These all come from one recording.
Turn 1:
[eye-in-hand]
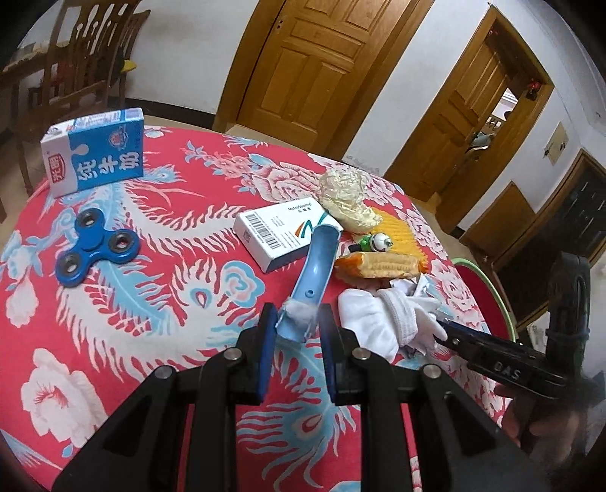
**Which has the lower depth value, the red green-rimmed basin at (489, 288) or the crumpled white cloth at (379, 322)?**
Looking at the red green-rimmed basin at (489, 288) and the crumpled white cloth at (379, 322), the camera sits closer to the crumpled white cloth.

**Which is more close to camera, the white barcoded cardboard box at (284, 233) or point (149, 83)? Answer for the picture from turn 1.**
Out of the white barcoded cardboard box at (284, 233) and point (149, 83), closest to the camera is the white barcoded cardboard box at (284, 233).

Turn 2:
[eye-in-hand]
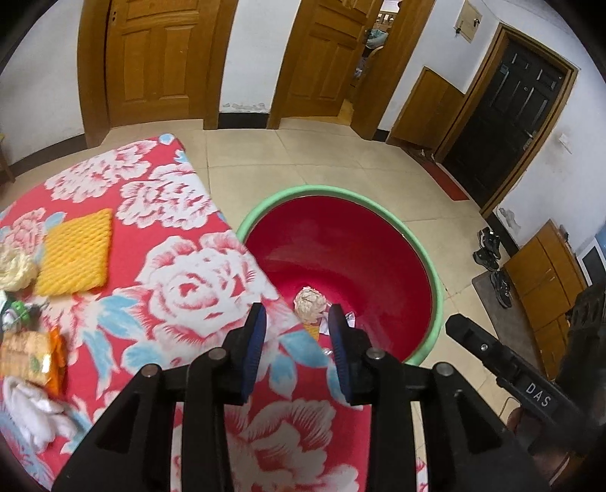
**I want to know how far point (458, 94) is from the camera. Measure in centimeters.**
The distance between the lens and point (458, 94) is 154.9 cm.

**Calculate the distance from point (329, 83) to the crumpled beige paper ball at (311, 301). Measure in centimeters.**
The distance of point (329, 83) from the crumpled beige paper ball at (311, 301) is about 203.2 cm.

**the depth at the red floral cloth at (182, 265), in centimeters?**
Judging by eye, the red floral cloth at (182, 265) is 16.7 cm from the camera.

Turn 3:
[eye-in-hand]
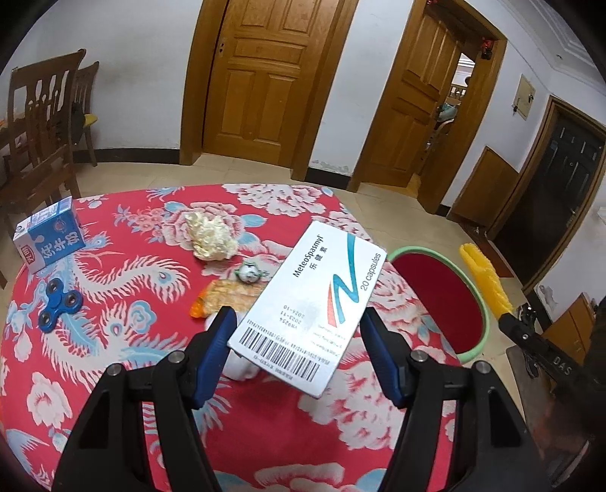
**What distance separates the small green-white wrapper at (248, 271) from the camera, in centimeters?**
Along the camera's viewing axis, the small green-white wrapper at (248, 271) is 21.8 cm out.

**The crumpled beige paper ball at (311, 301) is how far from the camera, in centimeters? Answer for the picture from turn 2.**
The crumpled beige paper ball at (311, 301) is at a depth of 44.0 cm.

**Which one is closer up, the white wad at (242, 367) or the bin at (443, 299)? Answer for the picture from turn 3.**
Of the white wad at (242, 367) and the bin at (443, 299), the shallower in depth is the white wad.

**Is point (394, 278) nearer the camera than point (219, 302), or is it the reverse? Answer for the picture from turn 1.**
In the comparison between point (394, 278) and point (219, 302), the closer to the camera is point (219, 302).

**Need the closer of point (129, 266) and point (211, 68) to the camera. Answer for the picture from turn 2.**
From the camera's viewpoint, the closer of point (129, 266) and point (211, 68) is point (129, 266).

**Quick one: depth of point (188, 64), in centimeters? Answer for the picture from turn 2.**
From where the picture was taken, point (188, 64) is about 104.6 cm away.

